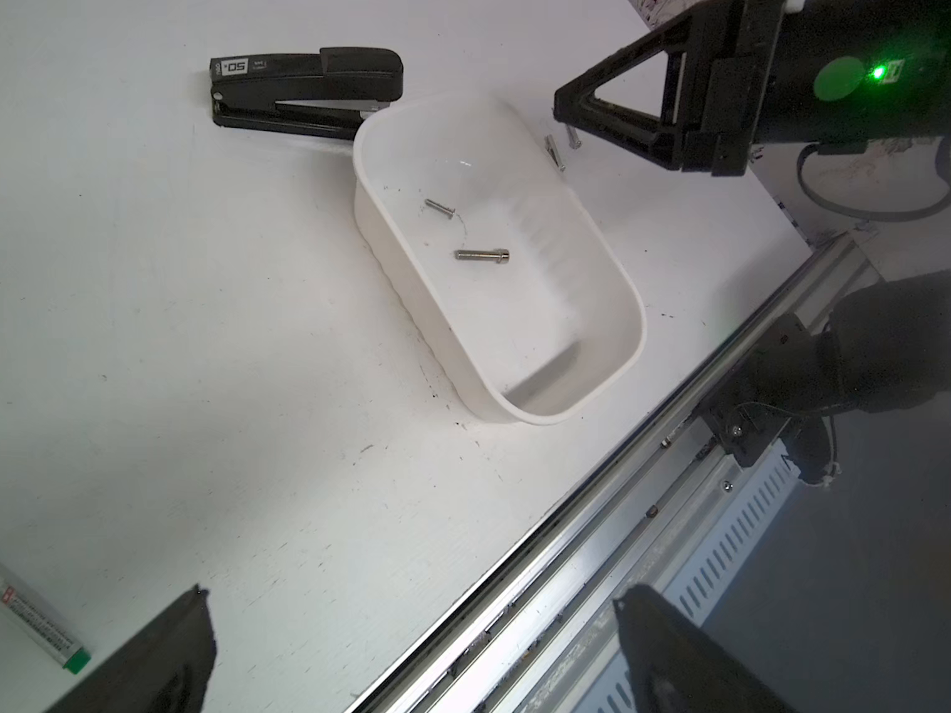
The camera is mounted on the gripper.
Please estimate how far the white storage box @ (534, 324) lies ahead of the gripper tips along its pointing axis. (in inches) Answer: 11.2 inches.
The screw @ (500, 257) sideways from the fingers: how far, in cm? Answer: Right by 7.0 centimetres.
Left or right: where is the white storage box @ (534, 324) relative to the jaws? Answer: Right.
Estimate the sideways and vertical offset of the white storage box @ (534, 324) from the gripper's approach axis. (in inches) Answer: Right by 3.9 inches, down by 1.9 inches.
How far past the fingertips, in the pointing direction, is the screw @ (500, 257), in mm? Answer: 314 millimetres.
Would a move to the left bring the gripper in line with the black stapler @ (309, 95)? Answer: Yes.
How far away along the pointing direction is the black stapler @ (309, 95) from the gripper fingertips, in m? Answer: 0.322 metres.
